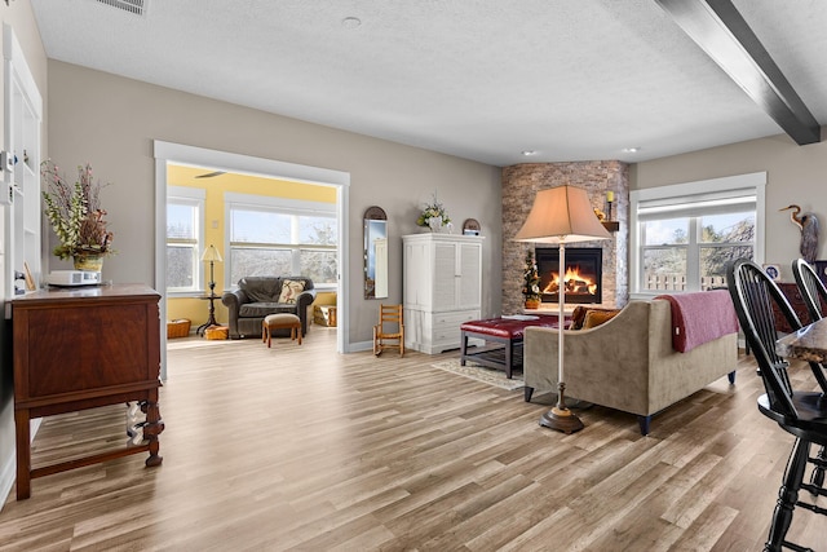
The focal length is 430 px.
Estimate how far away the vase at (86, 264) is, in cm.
302.3
